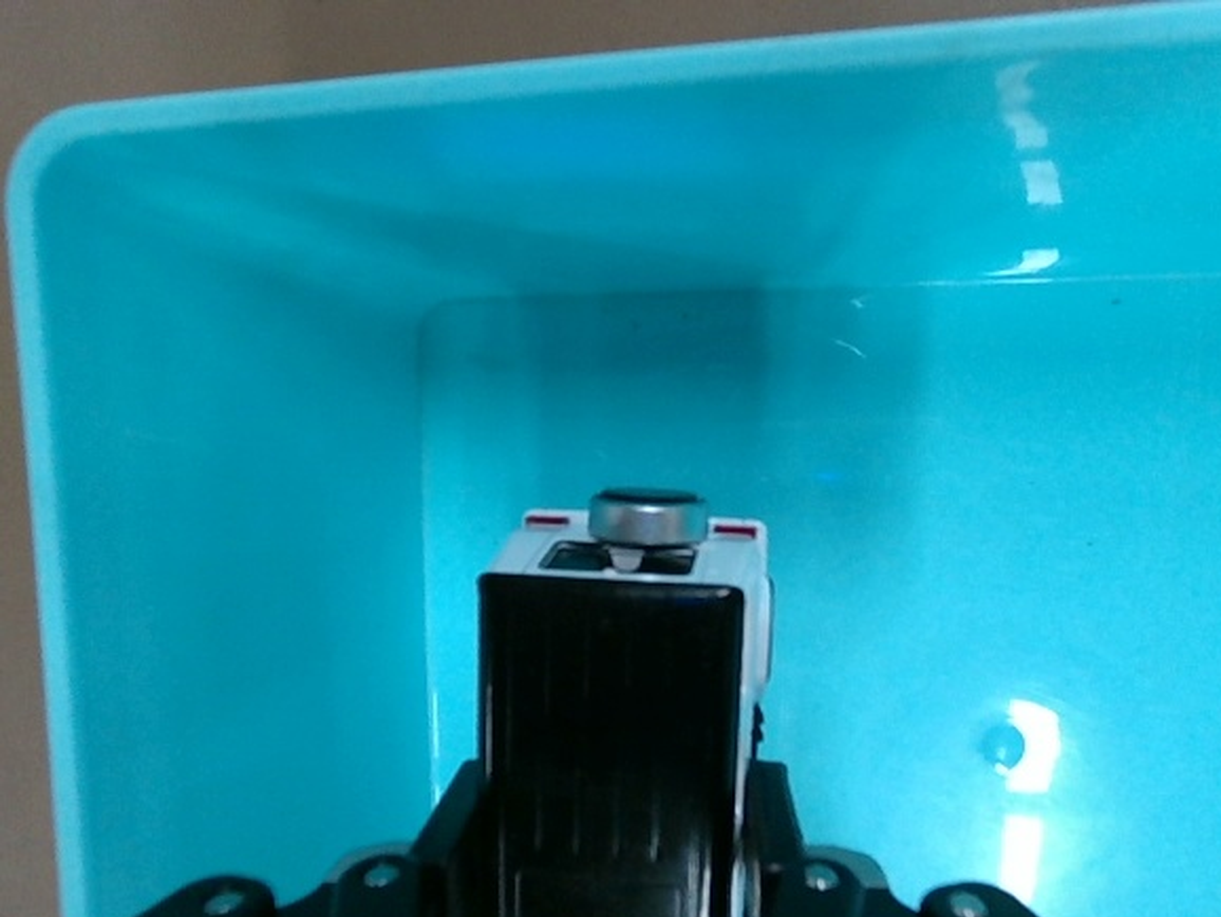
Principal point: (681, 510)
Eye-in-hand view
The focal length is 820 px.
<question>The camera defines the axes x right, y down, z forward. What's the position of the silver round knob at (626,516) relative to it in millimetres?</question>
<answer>(-9, 1, 141)</answer>
